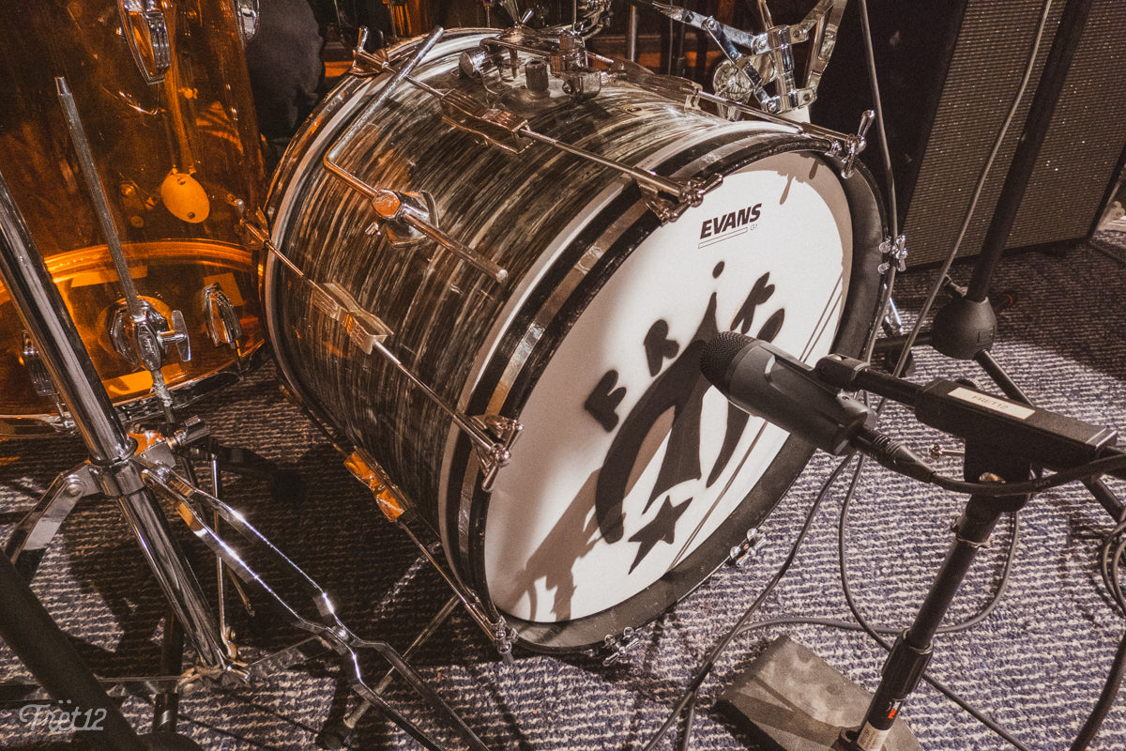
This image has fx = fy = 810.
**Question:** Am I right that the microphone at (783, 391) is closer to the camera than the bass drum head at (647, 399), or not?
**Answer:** Yes.

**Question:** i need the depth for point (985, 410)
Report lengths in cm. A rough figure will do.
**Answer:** Roughly 51 cm.

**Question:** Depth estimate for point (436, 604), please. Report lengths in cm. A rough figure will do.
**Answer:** Roughly 101 cm.

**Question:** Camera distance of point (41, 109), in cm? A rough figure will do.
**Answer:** Roughly 86 cm.

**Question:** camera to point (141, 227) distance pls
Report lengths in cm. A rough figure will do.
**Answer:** Roughly 96 cm.

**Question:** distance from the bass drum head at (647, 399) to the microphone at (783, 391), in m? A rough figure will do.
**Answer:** Roughly 0.19 m.

